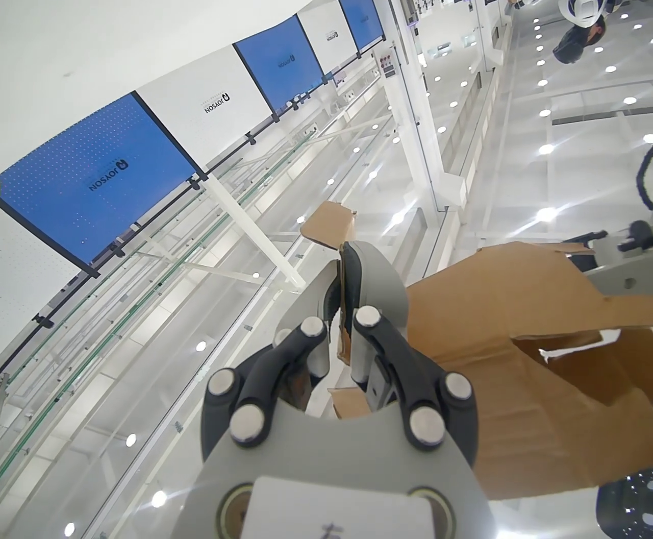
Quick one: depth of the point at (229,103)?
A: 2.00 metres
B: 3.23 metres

B

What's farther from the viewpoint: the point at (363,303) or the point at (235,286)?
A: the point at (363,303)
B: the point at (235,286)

B

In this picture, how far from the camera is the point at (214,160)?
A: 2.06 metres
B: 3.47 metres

B

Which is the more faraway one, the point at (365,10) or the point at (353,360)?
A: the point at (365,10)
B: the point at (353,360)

A

